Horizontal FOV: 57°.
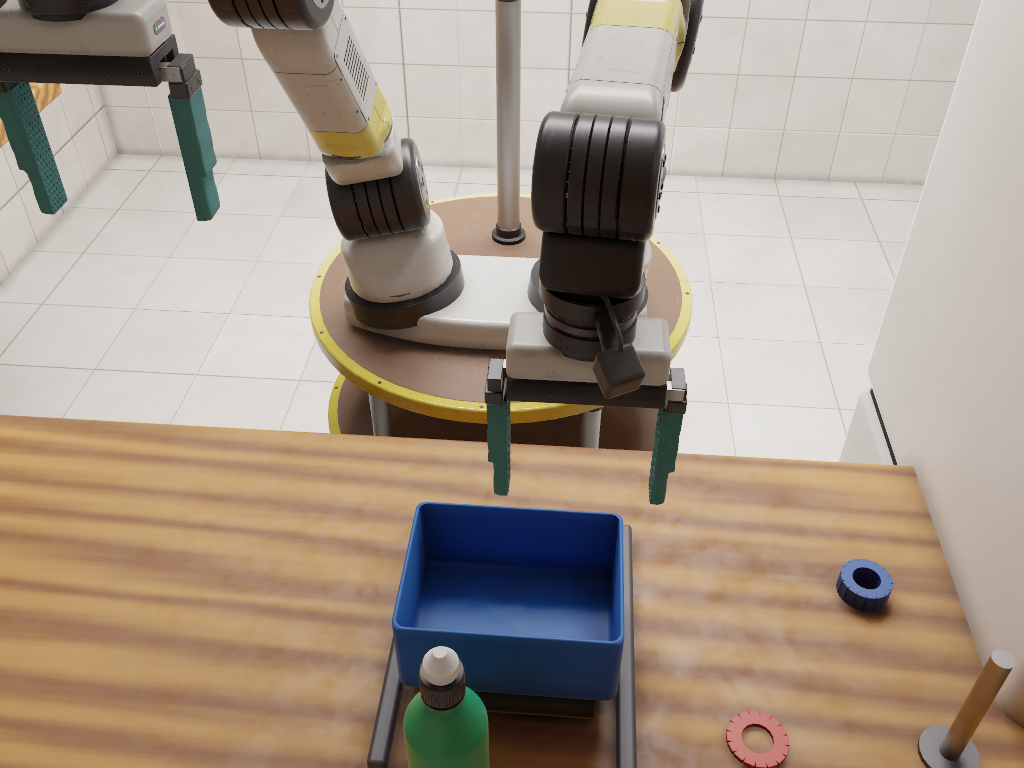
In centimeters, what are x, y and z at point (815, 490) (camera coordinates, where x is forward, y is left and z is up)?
(110.3, -35.5, -12.5)

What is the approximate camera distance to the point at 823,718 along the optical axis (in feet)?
2.882

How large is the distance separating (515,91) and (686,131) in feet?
7.486

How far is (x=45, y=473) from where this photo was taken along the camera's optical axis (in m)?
1.123

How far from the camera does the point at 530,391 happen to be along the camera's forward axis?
25.84 inches

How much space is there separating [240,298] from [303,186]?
0.742 m

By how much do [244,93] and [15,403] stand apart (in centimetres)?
153.4

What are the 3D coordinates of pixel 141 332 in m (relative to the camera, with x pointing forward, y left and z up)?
(2.840, 1.117, 0.155)

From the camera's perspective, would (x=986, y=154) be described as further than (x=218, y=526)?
No

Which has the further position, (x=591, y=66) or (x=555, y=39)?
(x=555, y=39)

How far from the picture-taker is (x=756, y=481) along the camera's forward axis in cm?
111.4

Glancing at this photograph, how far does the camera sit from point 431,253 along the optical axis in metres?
1.272

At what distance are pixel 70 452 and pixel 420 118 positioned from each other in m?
2.641

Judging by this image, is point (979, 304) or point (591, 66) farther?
point (979, 304)

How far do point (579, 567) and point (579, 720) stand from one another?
0.151m

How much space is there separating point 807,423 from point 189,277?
6.480ft

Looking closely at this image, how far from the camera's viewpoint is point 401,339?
4.366 feet

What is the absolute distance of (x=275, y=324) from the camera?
287.2cm

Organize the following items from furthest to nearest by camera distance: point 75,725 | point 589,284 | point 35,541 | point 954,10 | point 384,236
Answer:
point 954,10 → point 384,236 → point 35,541 → point 75,725 → point 589,284

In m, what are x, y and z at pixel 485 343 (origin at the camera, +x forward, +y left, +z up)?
(1.300, 0.037, 0.056)

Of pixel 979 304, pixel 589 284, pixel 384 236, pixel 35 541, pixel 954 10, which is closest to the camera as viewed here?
pixel 589 284

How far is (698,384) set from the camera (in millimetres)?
2655

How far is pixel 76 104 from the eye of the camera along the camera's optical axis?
3.426 meters
